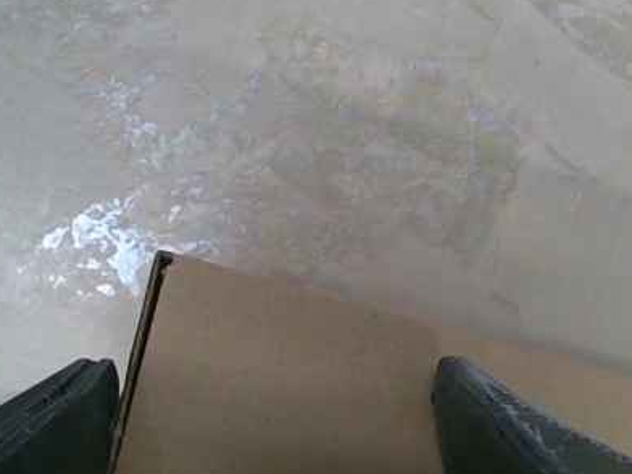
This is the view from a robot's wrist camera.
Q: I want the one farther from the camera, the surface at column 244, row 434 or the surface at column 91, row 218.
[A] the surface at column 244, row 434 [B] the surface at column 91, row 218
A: [B]
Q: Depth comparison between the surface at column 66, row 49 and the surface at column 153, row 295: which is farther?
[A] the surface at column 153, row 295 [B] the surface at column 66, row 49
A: [B]
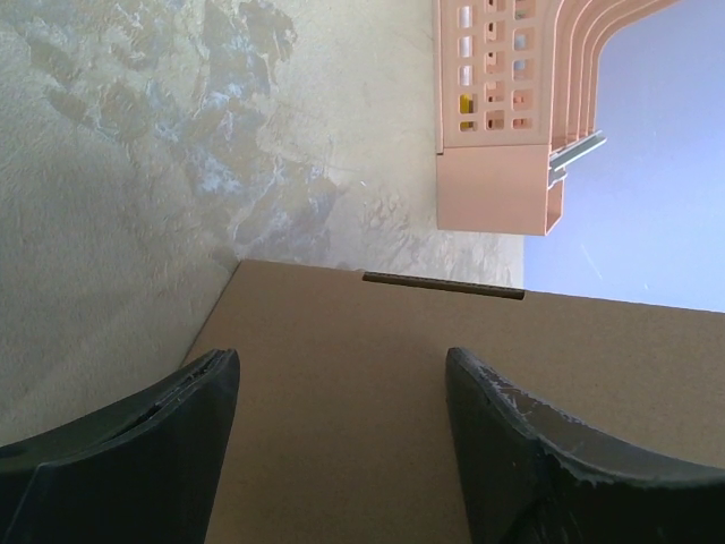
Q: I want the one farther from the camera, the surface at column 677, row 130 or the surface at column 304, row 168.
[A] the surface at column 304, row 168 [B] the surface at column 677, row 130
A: [B]
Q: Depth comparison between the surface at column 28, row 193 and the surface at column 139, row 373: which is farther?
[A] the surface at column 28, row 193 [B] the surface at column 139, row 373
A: [B]
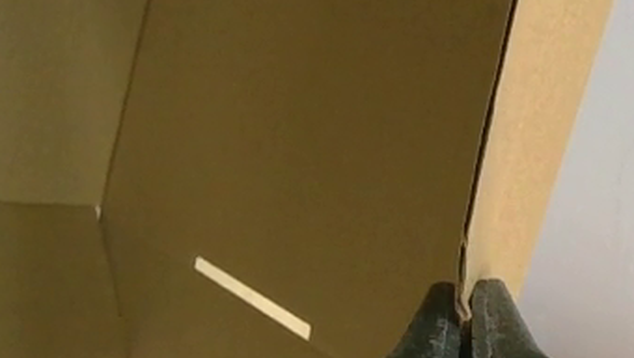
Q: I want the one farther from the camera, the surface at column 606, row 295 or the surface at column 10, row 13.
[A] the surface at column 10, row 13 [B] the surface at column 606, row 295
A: [B]
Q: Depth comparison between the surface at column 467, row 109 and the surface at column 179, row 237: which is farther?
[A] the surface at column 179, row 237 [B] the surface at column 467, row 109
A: [A]
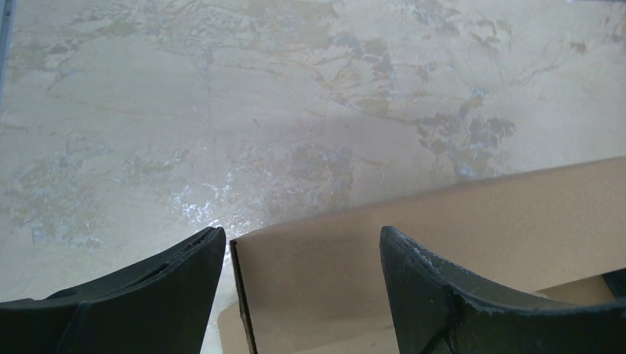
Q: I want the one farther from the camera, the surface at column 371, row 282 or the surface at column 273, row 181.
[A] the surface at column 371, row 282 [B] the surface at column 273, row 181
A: [B]
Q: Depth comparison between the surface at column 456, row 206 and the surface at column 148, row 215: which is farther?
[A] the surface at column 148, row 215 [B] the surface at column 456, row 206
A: [A]
